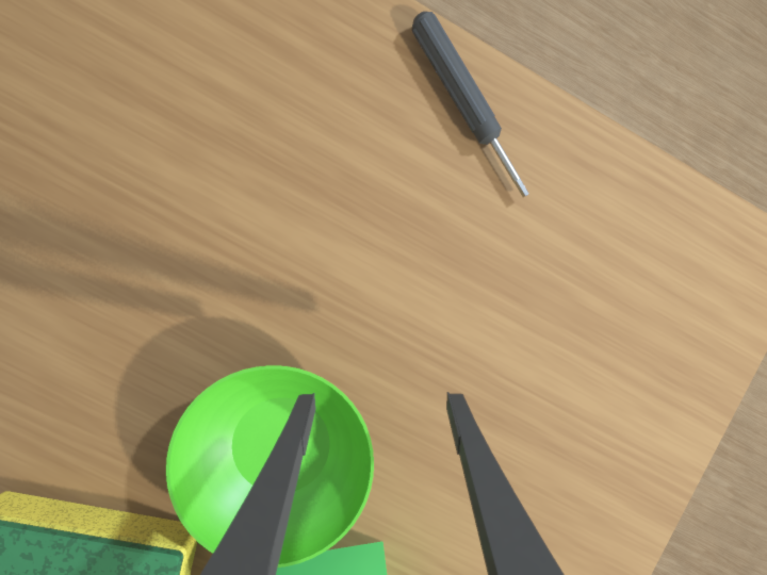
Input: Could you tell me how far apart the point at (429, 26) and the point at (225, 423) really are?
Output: approx. 23.5 centimeters
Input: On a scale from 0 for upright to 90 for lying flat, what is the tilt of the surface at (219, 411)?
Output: approx. 46 deg
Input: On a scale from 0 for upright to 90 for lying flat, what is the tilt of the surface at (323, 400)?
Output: approx. 48 deg
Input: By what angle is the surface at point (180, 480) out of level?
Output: approx. 66 deg
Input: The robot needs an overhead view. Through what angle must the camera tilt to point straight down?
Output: approx. 5 deg
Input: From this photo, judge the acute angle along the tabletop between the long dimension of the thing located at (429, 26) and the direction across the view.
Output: approx. 58 deg
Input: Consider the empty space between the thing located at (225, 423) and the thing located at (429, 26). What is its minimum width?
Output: approx. 14.3 centimeters
